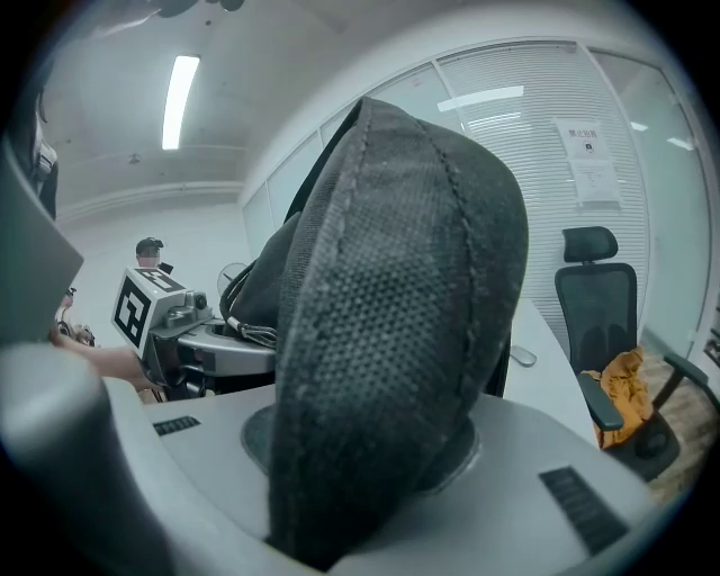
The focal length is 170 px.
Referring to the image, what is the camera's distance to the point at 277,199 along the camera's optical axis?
1.798 m

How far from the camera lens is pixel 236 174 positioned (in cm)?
237.8

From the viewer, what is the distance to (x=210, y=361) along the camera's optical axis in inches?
4.28

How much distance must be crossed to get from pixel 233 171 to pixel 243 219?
0.989 metres

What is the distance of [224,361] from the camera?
0.112m

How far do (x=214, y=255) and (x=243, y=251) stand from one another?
505mm

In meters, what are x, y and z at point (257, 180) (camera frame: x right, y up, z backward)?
(-1.484, 1.506, -1.980)

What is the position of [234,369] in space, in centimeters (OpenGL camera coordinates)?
(-10.6, -7.0, -11.5)

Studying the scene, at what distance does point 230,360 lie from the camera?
114 mm

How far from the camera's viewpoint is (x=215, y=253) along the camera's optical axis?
90.55 inches

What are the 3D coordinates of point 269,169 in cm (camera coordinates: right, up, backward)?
(-115.1, 146.8, -174.1)

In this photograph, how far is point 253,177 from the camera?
2.017 metres

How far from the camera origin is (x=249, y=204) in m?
2.293

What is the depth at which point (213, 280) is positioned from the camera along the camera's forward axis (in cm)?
226.2

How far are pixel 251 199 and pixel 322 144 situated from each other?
1674 mm
